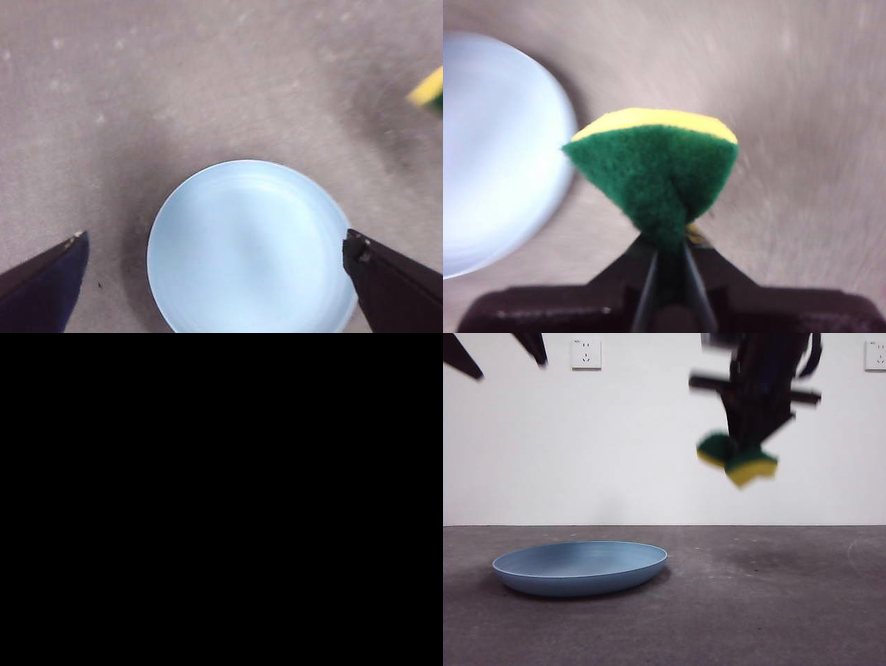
How much distance separates the camera from the spot at pixel (98, 79)? Don't use digits.
Forty-nine centimetres.
How much distance separates the camera from the plate seen at (251, 263)? Don't use digits.
Thirty-seven centimetres.
How much distance separates the camera from the spot at pixel (202, 162)? Don't use digits.
Forty-three centimetres.
How much distance separates the camera from the spot at pixel (266, 163)? Don't use digits.
Forty-one centimetres.
How much distance separates the camera from the spot at pixel (378, 249)? Don't use digits.
Eleven centimetres.
How much distance separates the camera from the spot at pixel (356, 330)? Don't use digits.
Thirty-five centimetres.
Guess how far the spot at pixel (296, 22) is from the lens. Don't use digits.
Fifty-seven centimetres.
Let me know the depth of the spot at pixel (56, 192). Don't use digits.
Forty centimetres.
